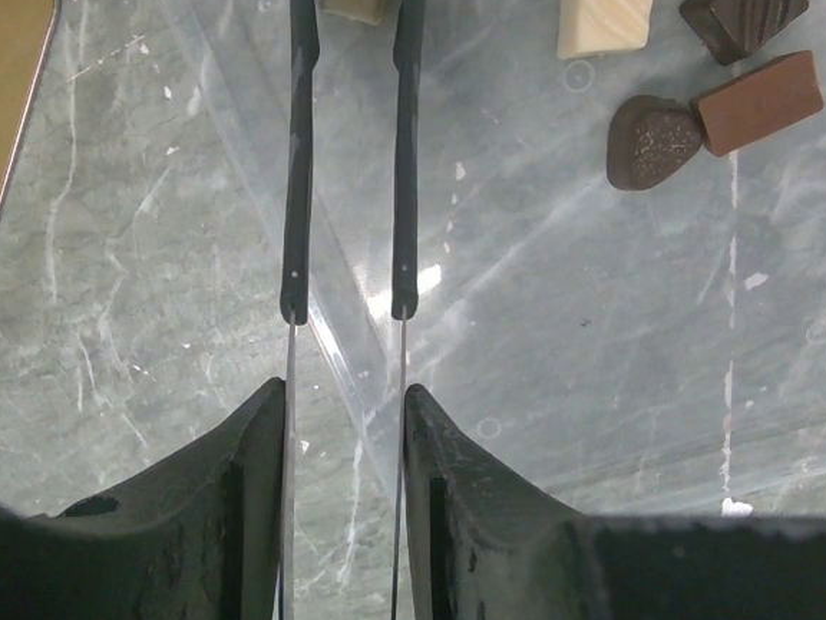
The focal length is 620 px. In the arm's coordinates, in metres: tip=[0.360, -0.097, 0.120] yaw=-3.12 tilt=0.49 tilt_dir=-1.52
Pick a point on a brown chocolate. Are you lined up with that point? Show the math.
Brown chocolate: at (766, 99)
Spot straight below the gripper: (364, 255)
Offset right in the picture ≈ 0.131 m
Offset up in the picture ≈ 0.063 m
Picture right, in the arm's axes = (cos(yaw), sin(yaw)) = (cos(-3.12), sin(-3.12)) = (-1.000, -0.022)
Picture up, in the arm's axes = (-sin(yaw), cos(yaw)) = (0.022, -1.000)
Move = offset right × picture right + offset up × picture up = 0.131 × (-1.000, -0.022) + 0.063 × (0.022, -1.000) = (-0.130, -0.066) m
Goal = tip + move = (0.360, -0.097) + (-0.130, -0.066) = (0.230, -0.163) m
Length of the move = √((-0.130)² + (-0.066)²) = 0.146 m
Lined up (within 0.02 m)? 0.146 ≥ 0.02, so no
